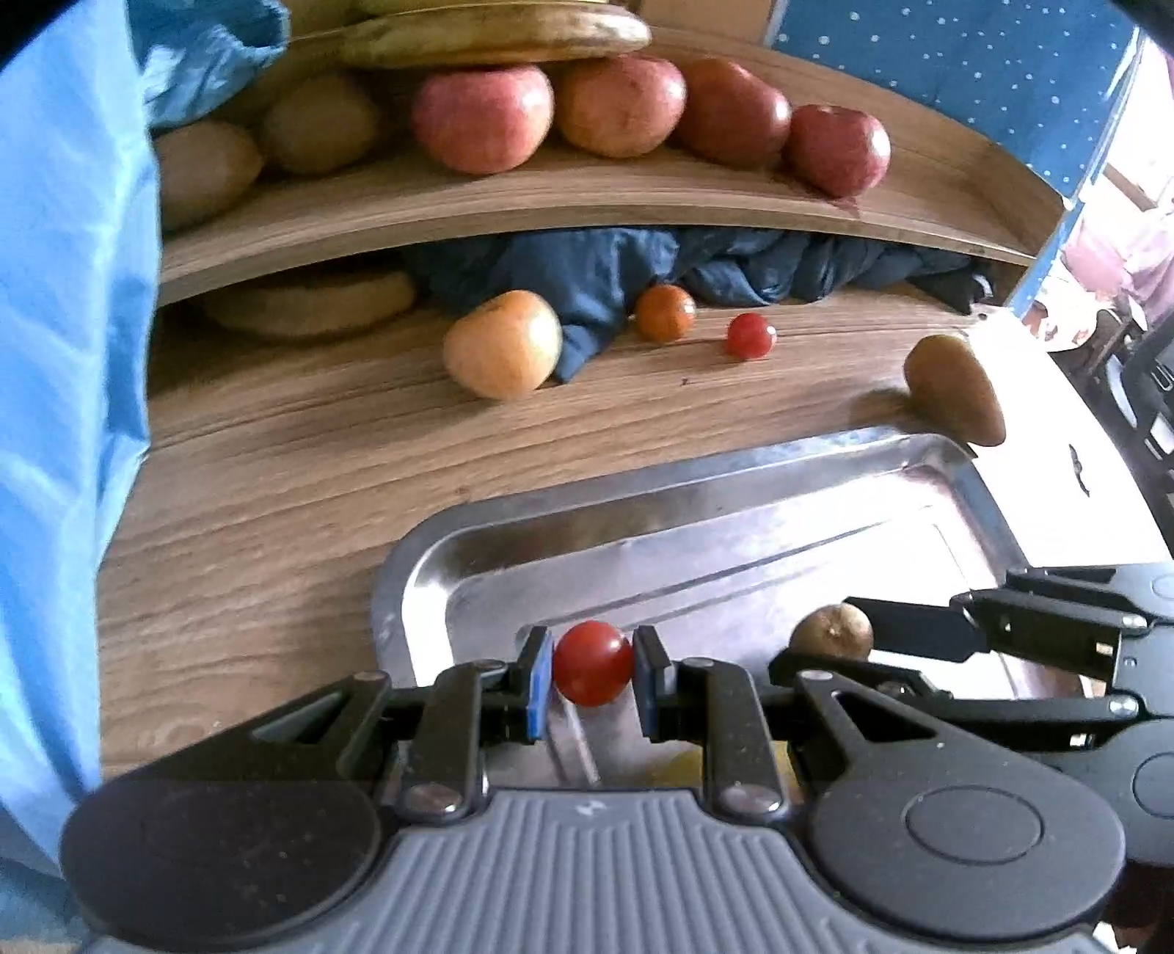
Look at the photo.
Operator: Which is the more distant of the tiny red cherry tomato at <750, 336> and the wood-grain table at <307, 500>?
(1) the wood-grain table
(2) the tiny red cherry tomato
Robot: (2) the tiny red cherry tomato
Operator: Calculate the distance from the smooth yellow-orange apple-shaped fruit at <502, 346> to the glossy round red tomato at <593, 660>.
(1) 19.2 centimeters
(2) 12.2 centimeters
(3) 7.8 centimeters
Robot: (2) 12.2 centimeters
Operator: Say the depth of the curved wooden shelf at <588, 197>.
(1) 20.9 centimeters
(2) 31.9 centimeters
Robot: (1) 20.9 centimeters
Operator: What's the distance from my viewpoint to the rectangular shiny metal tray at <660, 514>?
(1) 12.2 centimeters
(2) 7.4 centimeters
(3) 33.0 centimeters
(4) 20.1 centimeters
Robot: (4) 20.1 centimeters
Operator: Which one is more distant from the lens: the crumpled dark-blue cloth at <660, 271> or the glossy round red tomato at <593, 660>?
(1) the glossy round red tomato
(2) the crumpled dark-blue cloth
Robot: (2) the crumpled dark-blue cloth
